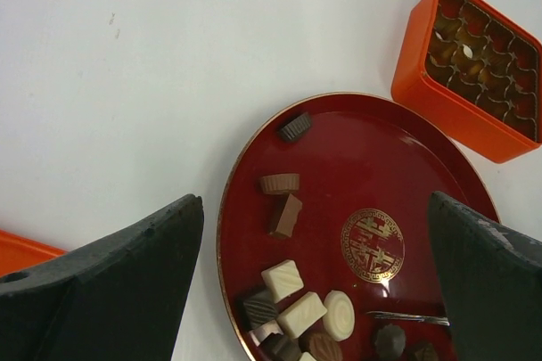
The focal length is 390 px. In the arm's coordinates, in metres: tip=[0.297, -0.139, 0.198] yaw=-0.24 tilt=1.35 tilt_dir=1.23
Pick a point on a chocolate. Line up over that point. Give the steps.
Chocolate: pixel (319, 345)
Spot straight below the gripper: (225, 267)
Offset right in the image ~ 0.079 m
Offset up in the image ~ -0.053 m
Image right, in the arm's axes = (cos(yaw), sin(yaw)) = (cos(-0.24), sin(-0.24)) = (0.971, -0.238)
Image up, in the arm's axes = (-sin(yaw), cos(yaw)) = (0.238, 0.971)
Move = offset right * image right + offset up * image up = 0.079 * (0.971, -0.238) + (-0.053) * (0.238, 0.971) = (0.064, -0.070) m
Target = tip + move = (0.297, -0.139) + (0.064, -0.070) = (0.361, -0.209) m
Distance to move = sqrt(0.064**2 + (-0.070)**2) = 0.095 m
Lined up already (within 0.02 m)? 0.095 >= 0.02, so no
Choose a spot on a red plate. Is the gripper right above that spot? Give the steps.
Red plate: pixel (372, 159)
Spot straight below the gripper: (225, 267)
Offset right in the image ~ 0.143 m
Offset up in the image ~ 0.119 m
Image right, in the arm's axes = (cos(yaw), sin(yaw)) = (cos(-0.24), sin(-0.24)) = (0.971, -0.238)
Image up, in the arm's axes = (-sin(yaw), cos(yaw)) = (0.238, 0.971)
Move = offset right * image right + offset up * image up = 0.143 * (0.971, -0.238) + 0.119 * (0.238, 0.971) = (0.167, 0.082) m
Target = tip + move = (0.297, -0.139) + (0.167, 0.082) = (0.464, -0.057) m
Distance to move = sqrt(0.167**2 + 0.082**2) = 0.186 m
Lined up (within 0.02 m)? 0.186 >= 0.02, so no
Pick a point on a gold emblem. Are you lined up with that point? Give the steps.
Gold emblem: pixel (372, 235)
Spot straight below the gripper: (225, 267)
Offset right in the image ~ 0.138 m
Offset up in the image ~ 0.040 m
Image right, in the arm's axes = (cos(yaw), sin(yaw)) = (cos(-0.24), sin(-0.24)) = (0.971, -0.238)
Image up, in the arm's axes = (-sin(yaw), cos(yaw)) = (0.238, 0.971)
Move = offset right * image right + offset up * image up = 0.138 * (0.971, -0.238) + 0.040 * (0.238, 0.971) = (0.144, 0.006) m
Target = tip + move = (0.297, -0.139) + (0.144, 0.006) = (0.441, -0.133) m
Distance to move = sqrt(0.144**2 + 0.006**2) = 0.144 m
Lined up (within 0.02 m)? 0.144 >= 0.02, so no
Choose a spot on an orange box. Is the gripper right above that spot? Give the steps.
Orange box: pixel (479, 97)
Spot straight below the gripper: (225, 267)
Offset right in the image ~ 0.274 m
Offset up in the image ~ 0.209 m
Image right, in the arm's axes = (cos(yaw), sin(yaw)) = (cos(-0.24), sin(-0.24)) = (0.971, -0.238)
Image up, in the arm's axes = (-sin(yaw), cos(yaw)) = (0.238, 0.971)
Move = offset right * image right + offset up * image up = 0.274 * (0.971, -0.238) + 0.209 * (0.238, 0.971) = (0.316, 0.138) m
Target = tip + move = (0.297, -0.139) + (0.316, 0.138) = (0.613, -0.001) m
Distance to move = sqrt(0.316**2 + 0.138**2) = 0.345 m
Lined up (within 0.02 m)? 0.345 >= 0.02, so no
